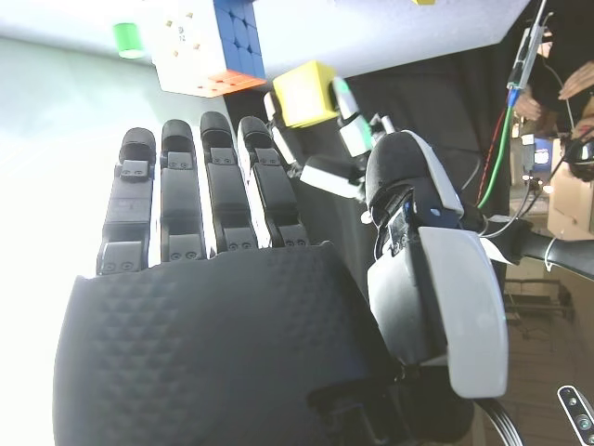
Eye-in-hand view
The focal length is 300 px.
Prompt: Identify whichever of the point at x=191, y=24 and the point at x=513, y=19 lies farther from the camera.
Response: the point at x=513, y=19

Prompt: Camera-to-point at x=170, y=35 range? In centimetres, please. A rough figure will do.
Response: 31 cm

Prompt: What distance is there between the point at x=191, y=24 and the point at x=170, y=35? In centimetres, please. A rough figure will do.
Response: 3 cm

Prompt: how far is the point at x=513, y=19 from the point at x=187, y=67 in real life
In centimetres, please. A rough figure will do.
Response: 59 cm

